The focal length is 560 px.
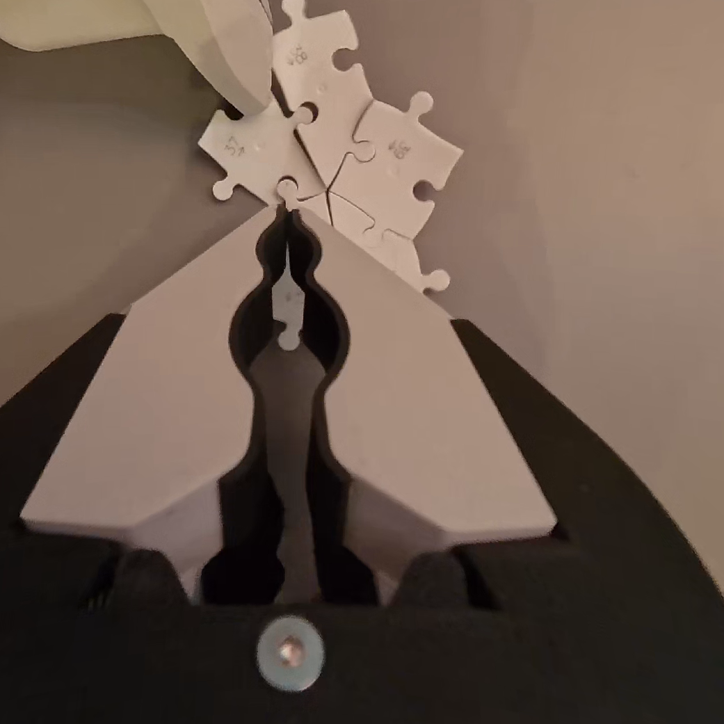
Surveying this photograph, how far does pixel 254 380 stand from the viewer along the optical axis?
14.9 cm

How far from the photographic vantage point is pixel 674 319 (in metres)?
0.160

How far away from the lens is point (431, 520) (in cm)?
7.0

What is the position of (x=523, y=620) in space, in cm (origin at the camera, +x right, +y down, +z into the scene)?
(1.5, 2.4, 6.4)

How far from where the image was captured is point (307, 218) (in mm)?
121

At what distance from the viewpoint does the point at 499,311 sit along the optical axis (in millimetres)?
157

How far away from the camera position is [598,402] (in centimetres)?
16.1

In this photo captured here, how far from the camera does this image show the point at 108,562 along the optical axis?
0.062 m

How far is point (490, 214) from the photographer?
0.155 m

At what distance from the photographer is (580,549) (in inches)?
2.77

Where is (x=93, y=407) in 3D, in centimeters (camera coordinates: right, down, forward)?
(-3.8, 0.6, 7.6)

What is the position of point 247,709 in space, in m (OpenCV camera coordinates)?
(-0.010, 0.028, 0.051)
